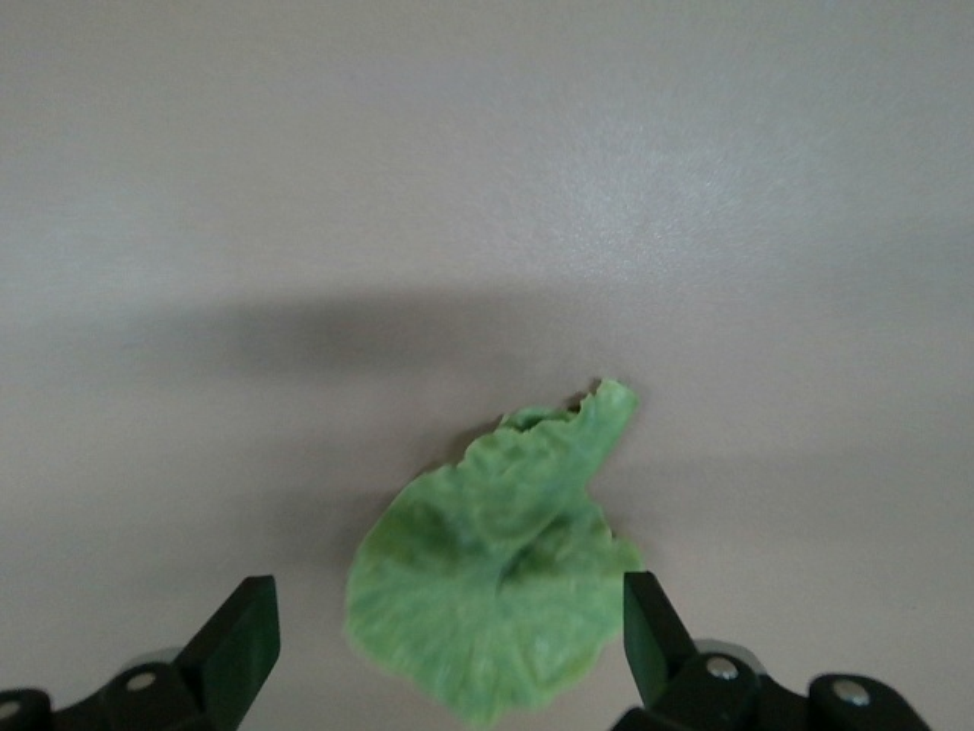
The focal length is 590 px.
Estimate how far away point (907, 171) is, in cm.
21.0
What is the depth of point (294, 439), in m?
0.238
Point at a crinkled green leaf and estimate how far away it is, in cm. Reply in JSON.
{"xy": [484, 597], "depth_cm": 23.7}
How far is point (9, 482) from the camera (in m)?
0.247
